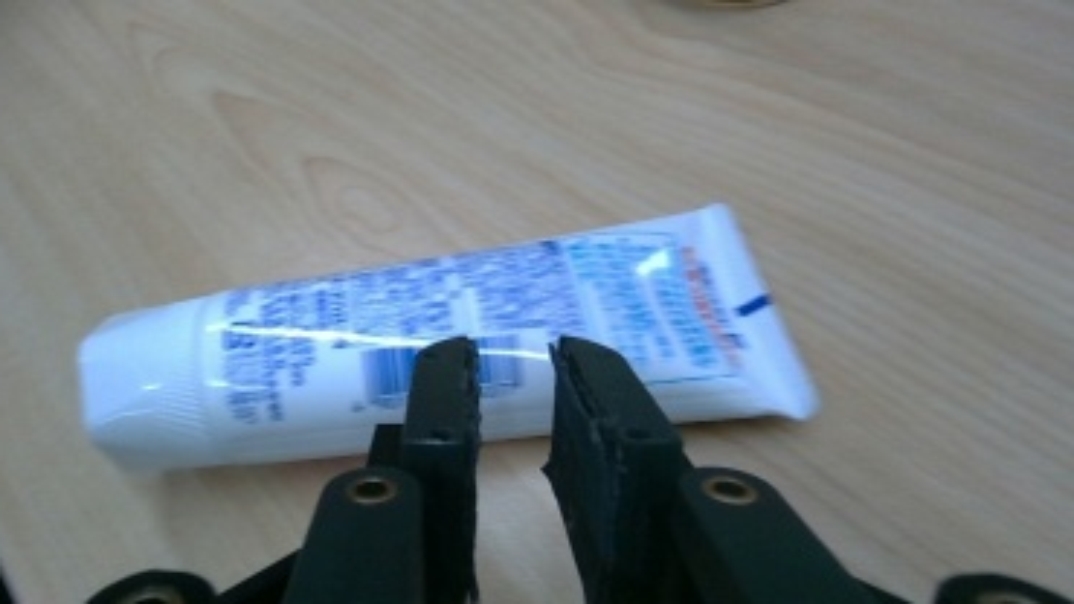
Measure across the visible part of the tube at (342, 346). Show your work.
Physical size ~ 15.9 cm
Endpoints: (82, 369), (773, 310)
Size in pixels = sqrt((773 - 82)**2 + (369 - 310)**2) = 694 px
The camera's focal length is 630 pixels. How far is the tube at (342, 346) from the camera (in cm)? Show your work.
Depth = focal length * physical size / size in pixels = 630 * 15.9 / 694 = 14.4 cm
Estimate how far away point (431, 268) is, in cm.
14.6
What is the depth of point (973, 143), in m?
0.177
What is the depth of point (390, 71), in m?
0.226
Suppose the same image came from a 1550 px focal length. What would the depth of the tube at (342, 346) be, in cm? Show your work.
Depth = focal length * physical size / size in pixels = 1550 * 15.9 / 694 = 35.5 cm
